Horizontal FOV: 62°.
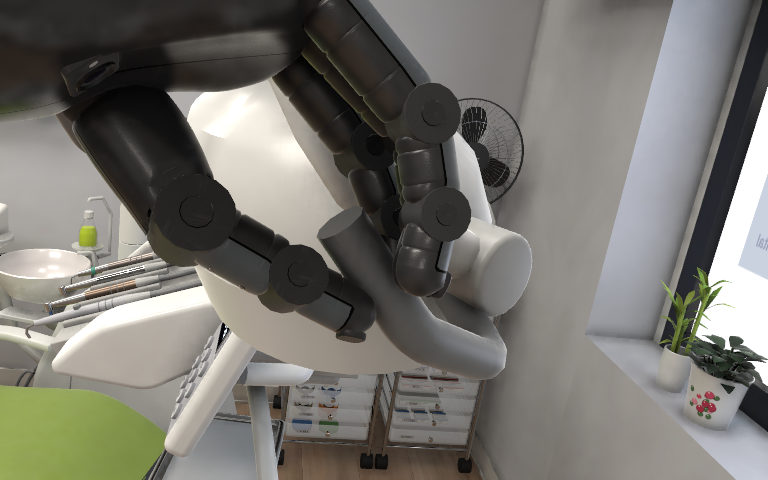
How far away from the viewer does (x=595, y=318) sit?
1.76 m

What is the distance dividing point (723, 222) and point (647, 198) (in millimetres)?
190

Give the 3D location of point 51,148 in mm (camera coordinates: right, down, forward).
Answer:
(-1145, -315, 2205)

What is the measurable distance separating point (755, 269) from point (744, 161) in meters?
0.27

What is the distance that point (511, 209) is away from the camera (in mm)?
2400

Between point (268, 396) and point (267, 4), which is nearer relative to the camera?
point (267, 4)

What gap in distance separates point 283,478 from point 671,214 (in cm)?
149.0

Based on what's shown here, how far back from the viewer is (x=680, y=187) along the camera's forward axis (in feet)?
5.54

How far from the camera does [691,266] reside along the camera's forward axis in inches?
66.46

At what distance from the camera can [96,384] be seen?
1.85 metres

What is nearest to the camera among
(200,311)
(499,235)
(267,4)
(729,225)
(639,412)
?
(267,4)

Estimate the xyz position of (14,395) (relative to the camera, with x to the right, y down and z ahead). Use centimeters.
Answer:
(-95.3, 40.1, 165.1)

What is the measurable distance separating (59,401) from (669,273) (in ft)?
5.37

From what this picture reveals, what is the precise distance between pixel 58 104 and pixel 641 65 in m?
1.71

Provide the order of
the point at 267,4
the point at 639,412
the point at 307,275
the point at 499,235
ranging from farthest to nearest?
the point at 639,412
the point at 499,235
the point at 307,275
the point at 267,4

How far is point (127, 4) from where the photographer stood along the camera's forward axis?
0.14m

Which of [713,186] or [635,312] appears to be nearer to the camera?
[713,186]

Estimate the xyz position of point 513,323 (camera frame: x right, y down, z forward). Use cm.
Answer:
(45.8, 29.5, 226.5)

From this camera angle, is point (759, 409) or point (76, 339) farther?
point (759, 409)

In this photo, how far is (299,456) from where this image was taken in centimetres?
230.7

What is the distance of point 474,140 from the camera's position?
7.097 feet

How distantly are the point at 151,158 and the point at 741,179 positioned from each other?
5.600 ft

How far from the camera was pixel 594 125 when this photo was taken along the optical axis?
1852 mm
